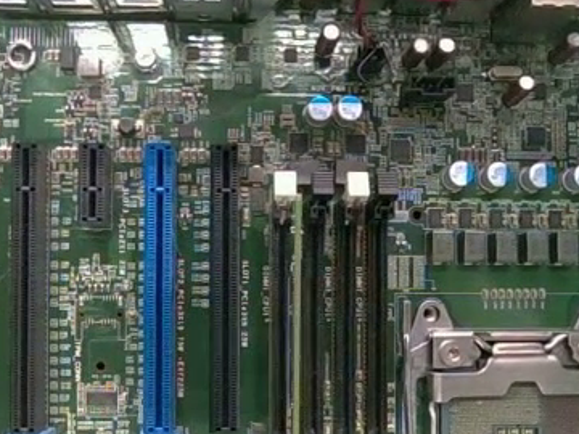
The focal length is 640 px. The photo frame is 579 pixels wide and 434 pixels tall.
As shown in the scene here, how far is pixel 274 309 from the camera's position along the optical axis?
20.3cm

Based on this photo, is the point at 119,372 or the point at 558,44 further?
the point at 558,44

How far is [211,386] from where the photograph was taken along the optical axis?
0.197 metres

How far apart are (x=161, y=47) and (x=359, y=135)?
0.071 m

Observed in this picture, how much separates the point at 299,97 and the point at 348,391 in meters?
0.097

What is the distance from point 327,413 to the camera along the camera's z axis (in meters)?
0.199

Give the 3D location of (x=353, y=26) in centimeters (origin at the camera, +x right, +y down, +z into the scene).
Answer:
(2.1, -6.2, 21.6)

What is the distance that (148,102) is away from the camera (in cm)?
20.8

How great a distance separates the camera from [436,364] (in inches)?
7.93

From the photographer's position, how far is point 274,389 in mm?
199

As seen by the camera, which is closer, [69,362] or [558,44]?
[69,362]

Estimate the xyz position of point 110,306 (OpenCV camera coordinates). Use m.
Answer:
(-0.057, 0.029, 0.199)

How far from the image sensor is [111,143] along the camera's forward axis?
20.5 cm

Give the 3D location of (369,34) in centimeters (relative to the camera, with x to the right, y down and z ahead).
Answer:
(2.4, -5.4, 19.7)

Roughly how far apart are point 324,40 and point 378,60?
1.9 cm

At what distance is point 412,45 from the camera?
0.677ft

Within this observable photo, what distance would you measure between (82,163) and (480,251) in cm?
12.9

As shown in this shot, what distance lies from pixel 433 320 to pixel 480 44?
0.307 feet

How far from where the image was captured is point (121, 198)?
20.3 centimetres

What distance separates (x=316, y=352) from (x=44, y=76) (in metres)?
0.125
